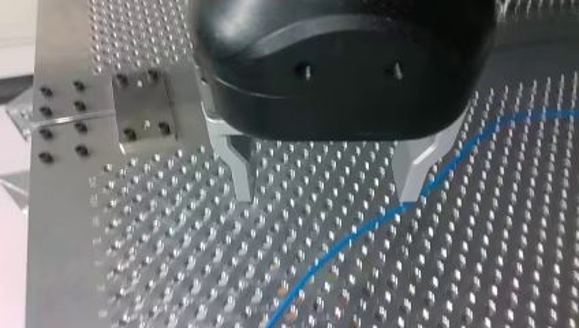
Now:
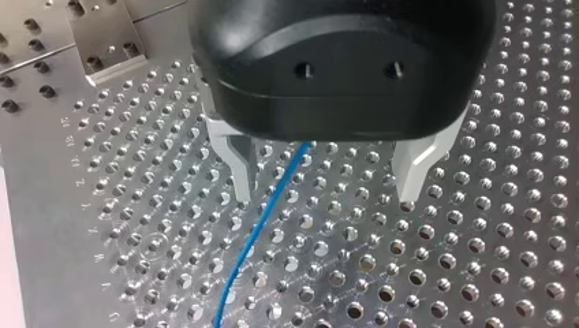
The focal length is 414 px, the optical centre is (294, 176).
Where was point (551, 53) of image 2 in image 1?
[514, 204]
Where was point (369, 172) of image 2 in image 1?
[351, 280]
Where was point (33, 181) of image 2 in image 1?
[53, 231]
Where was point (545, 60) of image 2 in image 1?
[509, 209]
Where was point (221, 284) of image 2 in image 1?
out of view
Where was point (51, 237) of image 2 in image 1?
[60, 287]
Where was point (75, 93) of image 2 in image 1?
[106, 157]
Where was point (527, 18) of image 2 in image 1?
[499, 170]
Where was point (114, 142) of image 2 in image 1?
[133, 210]
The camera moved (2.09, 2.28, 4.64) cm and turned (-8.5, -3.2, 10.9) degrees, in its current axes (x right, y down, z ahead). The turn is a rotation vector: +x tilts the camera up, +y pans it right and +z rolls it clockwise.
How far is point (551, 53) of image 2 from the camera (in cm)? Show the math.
Match in image 1: (514, 204)
Lens distortion: small
Without the rotation = (514, 204) rotated by (8.5, 3.2, -10.9) degrees = (542, 97)
Disparity in y = 97 - 53 = 44 px
Pixels from centre = 97 - 176 = -79 px
Depth = (focal length * move down - pixels from centre * move ahead) / disparity = (414 * 2.28 - (-79) * 4.64) / 44 = (943.92 - (-366.56)) / 44 = 1310.48 / 44 = 29.8 cm
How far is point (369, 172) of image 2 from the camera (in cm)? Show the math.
Match in image 1: (351, 280)
Lens distortion: small
Without the rotation = (351, 280) rotated by (8.5, 3.2, -10.9) degrees = (386, 203)
Disparity in y = 203 - 172 = 31 px
Pixels from centre = 203 - 176 = 27 px
Depth = (focal length * move down - pixels from centre * move ahead) / disparity = (414 * 2.28 - 27 * 4.64) / 31 = (943.92 - 125.28) / 31 = 818.64 / 31 = 26.4 cm
